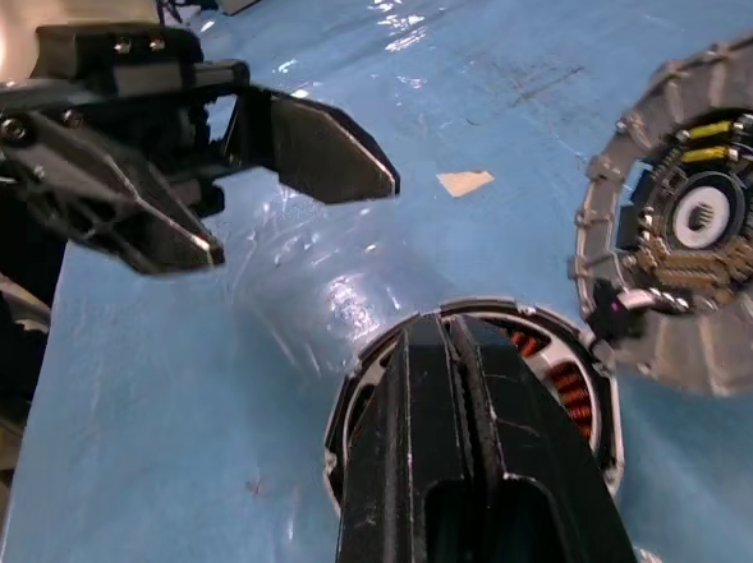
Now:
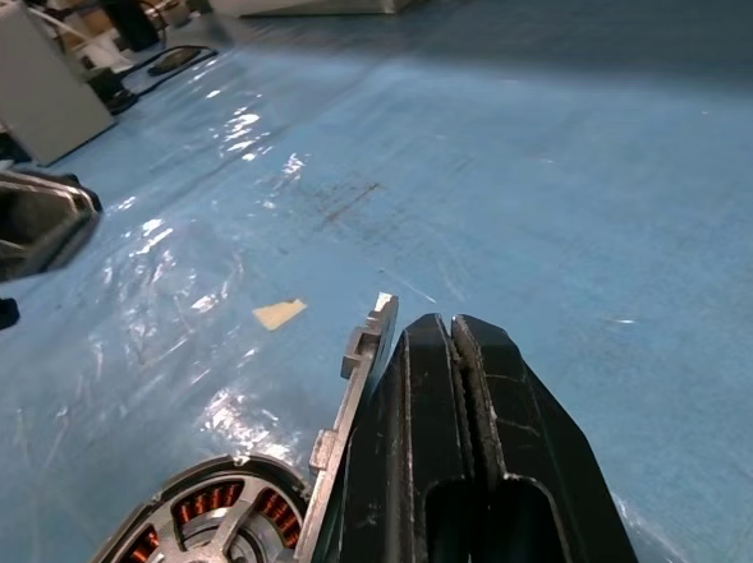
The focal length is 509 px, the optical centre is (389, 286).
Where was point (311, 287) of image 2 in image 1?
[500, 161]
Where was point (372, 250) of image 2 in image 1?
[570, 135]
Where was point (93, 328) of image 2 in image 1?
hidden
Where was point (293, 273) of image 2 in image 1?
[481, 145]
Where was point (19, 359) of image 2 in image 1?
hidden
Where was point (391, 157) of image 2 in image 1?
[601, 40]
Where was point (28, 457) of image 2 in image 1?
[224, 267]
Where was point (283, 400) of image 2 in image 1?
[465, 262]
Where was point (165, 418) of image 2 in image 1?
[347, 256]
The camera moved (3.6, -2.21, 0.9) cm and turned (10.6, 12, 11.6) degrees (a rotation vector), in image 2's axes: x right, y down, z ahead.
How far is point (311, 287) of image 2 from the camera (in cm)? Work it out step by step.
Match in image 1: (500, 161)
Lens distortion: small
Corrected for the turn = (500, 161) rotated by (-10.6, -12, -11.6) degrees = (374, 251)
Disparity in x = 374 − 311 = 63 px
Pixels from centre = 374 − 389 = -15 px
Depth = (focal length × move right − pixels from centre × move ahead) ÷ disparity = (509 × 3.6 − (-15) × 0.9) ÷ 63 = (1832.4 − (-13.5)) ÷ 63 = 1845.9 ÷ 63 = 29.3 cm
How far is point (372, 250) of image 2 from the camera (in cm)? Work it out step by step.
Match in image 1: (570, 135)
Lens distortion: small
Corrected for the turn = (570, 135) rotated by (-10.6, -12, -11.6) degrees = (431, 217)
Disparity in x = 431 − 372 = 59 px
Pixels from centre = 431 − 389 = 42 px
Depth = (focal length × move right − pixels from centre × move ahead) ÷ disparity = (509 × 3.6 − 42 × 0.9) ÷ 59 = (1832.4 − 37.8) ÷ 59 = 1794.6 ÷ 59 = 30.4 cm
